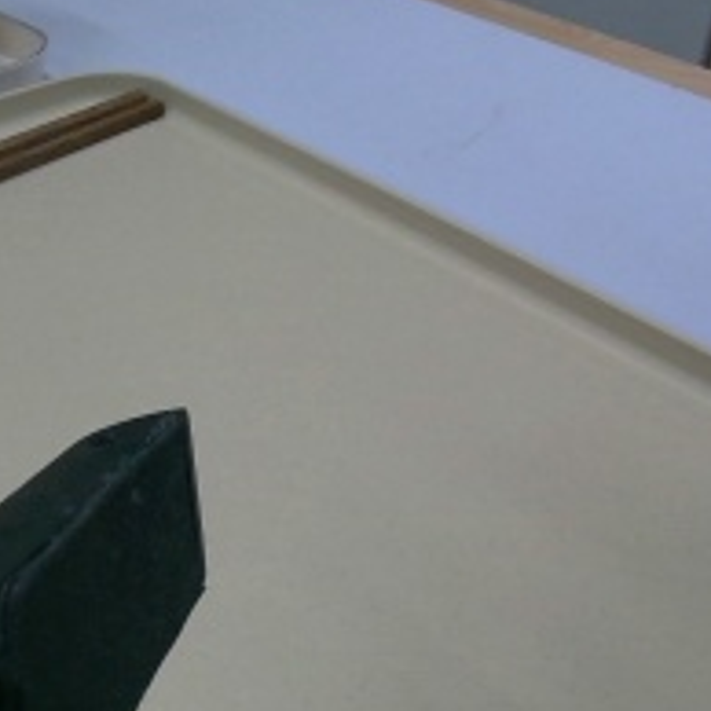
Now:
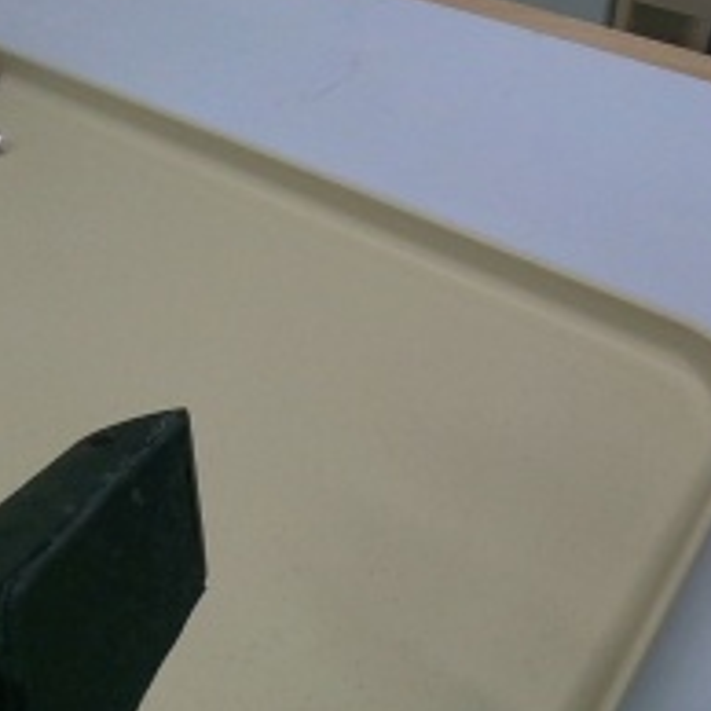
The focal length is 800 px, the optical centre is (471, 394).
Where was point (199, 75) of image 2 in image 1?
[347, 116]
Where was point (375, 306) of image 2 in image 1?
[530, 372]
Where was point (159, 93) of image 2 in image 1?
[311, 134]
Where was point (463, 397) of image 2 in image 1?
[620, 475]
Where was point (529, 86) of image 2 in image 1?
[666, 144]
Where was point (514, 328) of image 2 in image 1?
[666, 405]
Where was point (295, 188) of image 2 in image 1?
[448, 244]
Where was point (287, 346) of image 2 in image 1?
[448, 408]
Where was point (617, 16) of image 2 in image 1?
out of view
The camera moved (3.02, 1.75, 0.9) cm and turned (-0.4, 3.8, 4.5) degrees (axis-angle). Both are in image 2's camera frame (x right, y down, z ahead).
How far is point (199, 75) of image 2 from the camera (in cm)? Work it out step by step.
Same point in image 1: (347, 116)
Lens distortion: small
Without the rotation = (347, 116) rotated by (0.4, -3.8, -4.5) degrees = (270, 119)
Parallax in x = 270 - 199 = 71 px
Pixels from centre = 270 - 471 = -201 px
Depth = (focal length * move right - pixels from centre * move ahead) / parallax = (800 * 3.02 - (-201) * 0.9) / 71 = (2416 - (-180.9)) / 71 = 2596.9 / 71 = 36.6 cm
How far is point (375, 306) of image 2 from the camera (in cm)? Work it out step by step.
Same point in image 1: (530, 372)
Lens distortion: small
Without the rotation = (530, 372) rotated by (0.4, -3.8, -4.5) degrees = (475, 364)
Parallax in x = 475 - 375 = 100 px
Pixels from centre = 475 - 471 = 4 px
Depth = (focal length * move right - pixels from centre * move ahead) / parallax = (800 * 3.02 - 4 * 0.9) / 100 = (2416 - 3.6) / 100 = 2412.4 / 100 = 24.1 cm
